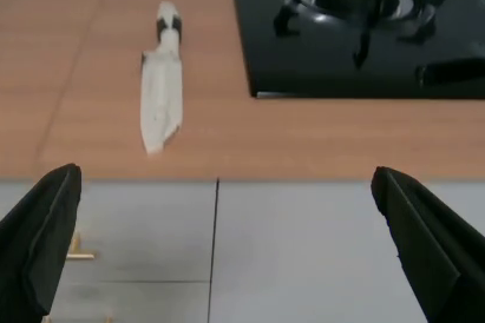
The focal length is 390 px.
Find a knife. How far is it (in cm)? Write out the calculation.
Position in the image: (162, 81)
Edges: (141, 77), (182, 77)
Span in the image = 182 - 141 = 41 px
Actual span ≈ 4.3 cm
Depth = focal length * actual span / span in the image = 390 * 4.3 / 41 = 40.9 cm
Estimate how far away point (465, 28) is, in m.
0.499
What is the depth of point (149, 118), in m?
0.357
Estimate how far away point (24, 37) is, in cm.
46.6
